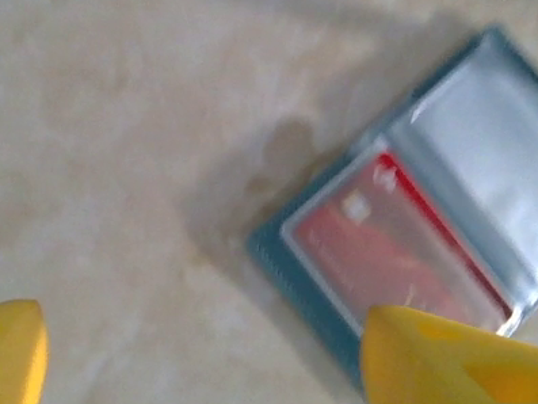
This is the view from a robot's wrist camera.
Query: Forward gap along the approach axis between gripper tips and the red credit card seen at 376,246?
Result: around 10.2 centimeters
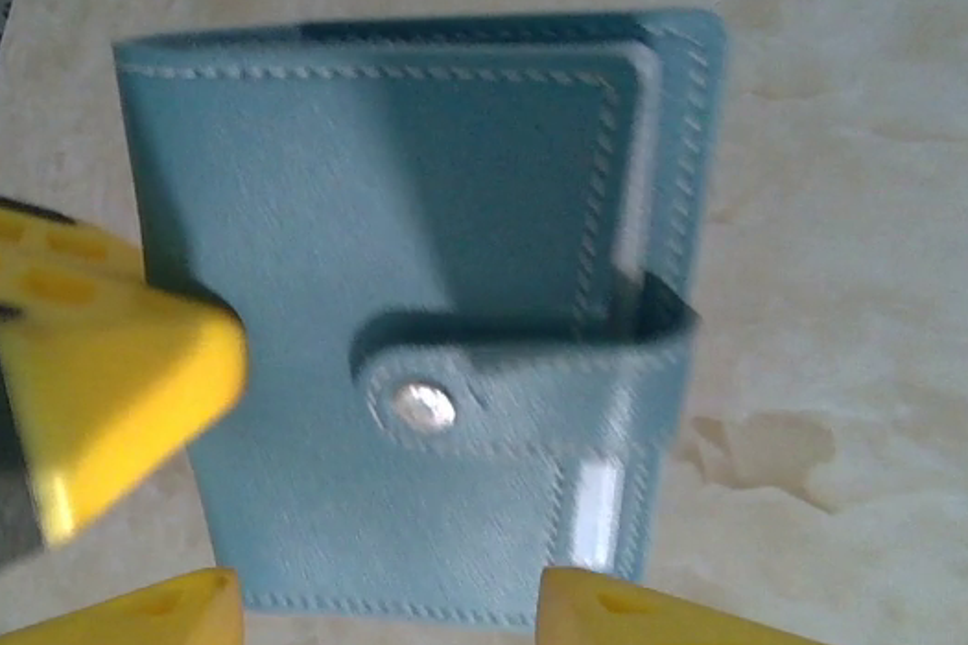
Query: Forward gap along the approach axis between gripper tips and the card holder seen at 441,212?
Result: around 3.0 centimeters
